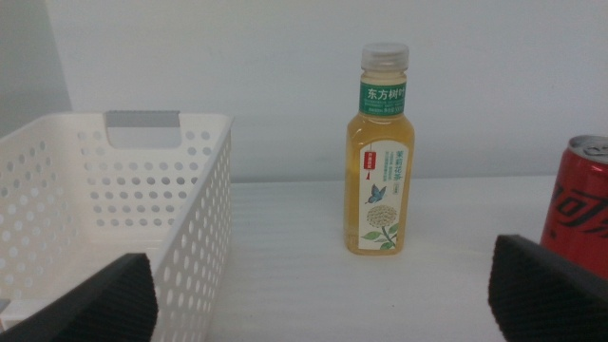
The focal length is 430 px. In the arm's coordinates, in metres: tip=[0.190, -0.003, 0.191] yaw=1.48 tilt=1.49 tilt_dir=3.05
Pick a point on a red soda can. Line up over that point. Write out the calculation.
Red soda can: pixel (575, 233)
Going straight down, the gripper lands: below the image
Gap right in the image ≈ 0.194 m
Gap up in the image ≈ 0.165 m
Image right, in the arm's axes = (cos(yaw), sin(yaw)) = (cos(1.48), sin(1.48)) = (0.091, 0.996)
Image up, in the arm's axes = (-sin(yaw), cos(yaw)) = (-0.996, 0.091)
Move = gap right × image right + gap up × image up = 0.194 × (0.091, 0.996) + 0.165 × (-0.996, 0.091) = (-0.147, 0.208) m
Target = tip + move = (0.190, -0.003) + (-0.147, 0.208) = (0.043, 0.205) m
Distance to move = √((-0.147)² + 0.208²) = 0.255 m
Lined up before moving (within 0.02 m)? 0.255 ≥ 0.02, so no
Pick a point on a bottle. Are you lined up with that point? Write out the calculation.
Bottle: pixel (381, 128)
Going straight down, the gripper lands: below the image
Gap right in the image ≈ 0.063 m
Gap up in the image ≈ 0.255 m
Image right, in the arm's axes = (cos(yaw), sin(yaw)) = (cos(1.48), sin(1.48)) = (0.091, 0.996)
Image up, in the arm's axes = (-sin(yaw), cos(yaw)) = (-0.996, 0.091)
Move = gap right × image right + gap up × image up = 0.063 × (0.091, 0.996) + 0.255 × (-0.996, 0.091) = (-0.248, 0.086) m
Target = tip + move = (0.190, -0.003) + (-0.248, 0.086) = (-0.058, 0.083) m
Distance to move = √((-0.248)² + 0.086²) = 0.262 m
Lined up (within 0.02 m)? 0.262 ≥ 0.02, so no
